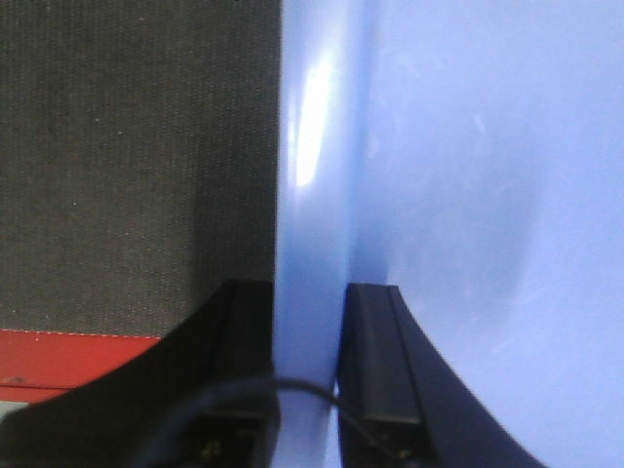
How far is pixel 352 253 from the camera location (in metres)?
0.141

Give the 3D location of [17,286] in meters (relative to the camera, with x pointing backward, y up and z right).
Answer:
(-0.211, -0.032, -0.123)

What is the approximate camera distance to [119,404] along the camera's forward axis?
2.54 inches

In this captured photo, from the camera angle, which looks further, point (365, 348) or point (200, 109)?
point (200, 109)

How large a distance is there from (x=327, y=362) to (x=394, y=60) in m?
0.076

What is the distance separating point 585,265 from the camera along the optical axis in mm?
143

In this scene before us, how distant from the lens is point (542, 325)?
14.8cm

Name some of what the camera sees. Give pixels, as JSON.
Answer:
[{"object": "red strip", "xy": [68, 356]}]

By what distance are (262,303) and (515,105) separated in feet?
0.277

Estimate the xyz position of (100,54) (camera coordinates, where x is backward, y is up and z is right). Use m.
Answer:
(-0.191, 0.063, -0.079)

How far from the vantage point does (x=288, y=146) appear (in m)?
0.091

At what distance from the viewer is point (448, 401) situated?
0.072m

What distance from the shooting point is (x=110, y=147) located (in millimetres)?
200

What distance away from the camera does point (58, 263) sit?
211mm

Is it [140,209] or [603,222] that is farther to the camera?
[140,209]

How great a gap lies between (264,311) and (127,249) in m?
0.134

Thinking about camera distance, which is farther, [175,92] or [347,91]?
[175,92]
